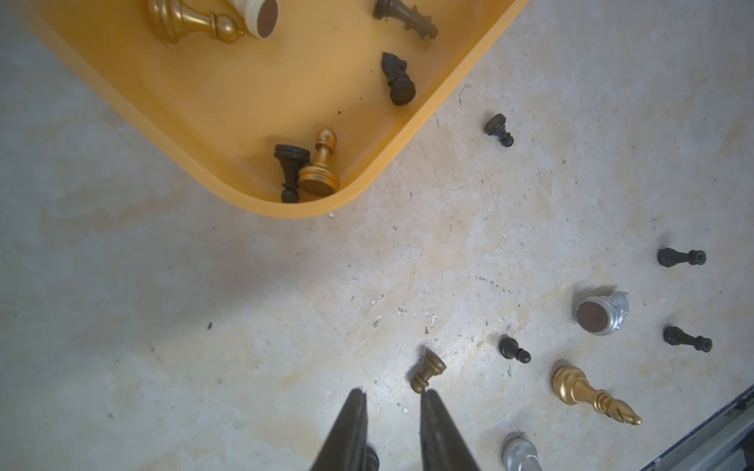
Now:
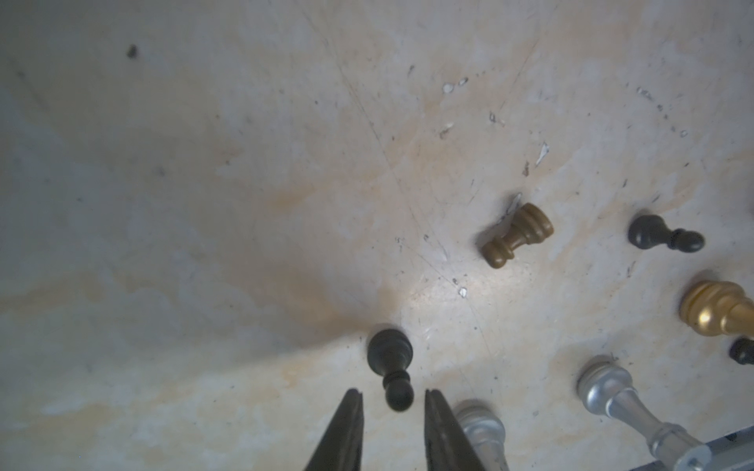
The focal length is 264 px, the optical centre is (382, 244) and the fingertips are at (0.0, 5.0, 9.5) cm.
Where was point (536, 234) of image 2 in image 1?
[435, 371]
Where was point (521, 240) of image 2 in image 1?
[429, 375]
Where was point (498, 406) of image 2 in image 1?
out of view
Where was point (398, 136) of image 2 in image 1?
[350, 331]
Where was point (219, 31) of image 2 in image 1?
[253, 305]
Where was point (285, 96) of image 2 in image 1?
[287, 327]
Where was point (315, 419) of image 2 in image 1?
out of view
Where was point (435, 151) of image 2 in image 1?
[372, 334]
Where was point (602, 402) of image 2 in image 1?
[515, 469]
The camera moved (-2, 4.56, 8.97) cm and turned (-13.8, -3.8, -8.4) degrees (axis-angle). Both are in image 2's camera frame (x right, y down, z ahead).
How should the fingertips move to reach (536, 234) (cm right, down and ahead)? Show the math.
In image 1: (435, 371)
Lens distortion: small
With the camera's turn undone = (435, 371) rotated by (13.8, 3.8, 8.4) degrees = (435, 308)
Parallax in x = 435 - 536 = -101 px
Pixels from centre = 435 - 382 = 53 px
Depth = (focal length * move right - pixels from centre * move ahead) / parallax = (264 * (-2) - 53 * 8.97) / (-101) = (-528 - 475.41) / (-101) = -1003.41 / (-101) = 9.9 cm
Right of the camera = (x - centre x) * depth / focal length = (536 - 382) * 9.9 / 264 = 5.8 cm
Down from the camera = (y - centre y) * depth / focal length = (234 - 244) * 9.9 / 264 = -0.4 cm
From the fingertips = (right, down, depth) - fingertips = (5.8, -0.4, 9.9) - (0.0, 5.0, 9.5) = (5.8, -5.4, 0.4) cm
Between the fingers? no
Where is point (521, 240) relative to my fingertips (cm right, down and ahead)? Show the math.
In image 1: (429, 375)
Lens distortion: small
With the camera's turn undone = (429, 375) rotated by (13.8, 3.8, 8.4) degrees = (429, 310)
Parallax in x = 429 - 521 = -92 px
Pixels from centre = 429 - 382 = 47 px
Depth = (focal length * move right - pixels from centre * move ahead) / parallax = (264 * (-2) - 47 * 8.97) / (-92) = (-528 - 421.59) / (-92) = -949.59 / (-92) = 10.3 cm
Right of the camera = (x - centre x) * depth / focal length = (521 - 382) * 10.3 / 264 = 5.4 cm
Down from the camera = (y - centre y) * depth / focal length = (240 - 244) * 10.3 / 264 = -0.2 cm
From the fingertips = (right, down, depth) - fingertips = (5.4, -0.2, 10.3) - (0.0, 5.0, 9.5) = (5.4, -5.2, 0.8) cm
Between the fingers? no
